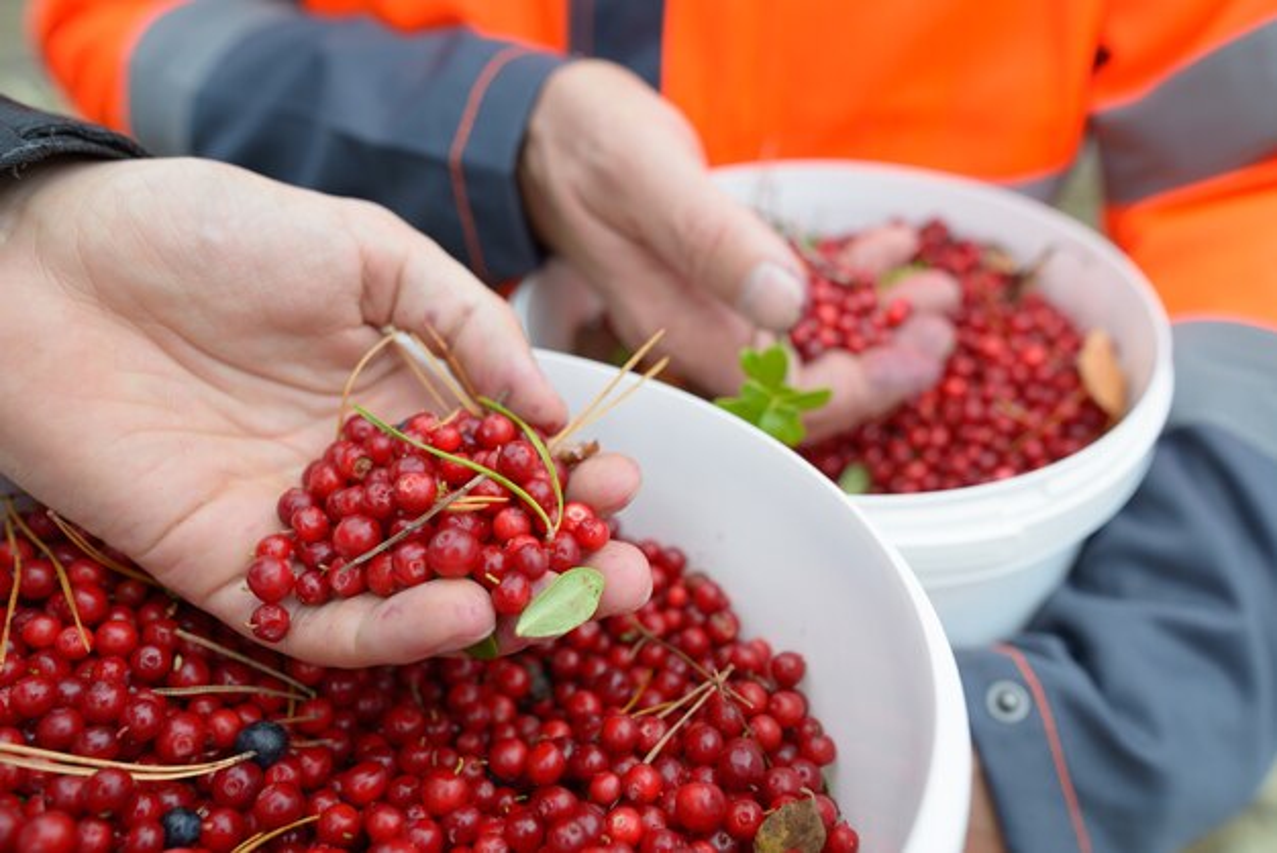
Depth check: which is nearer the camera, the white plastic container @ (1023,511) or the pile of red berry @ (423,517)?
A. the white plastic container
B. the pile of red berry
B
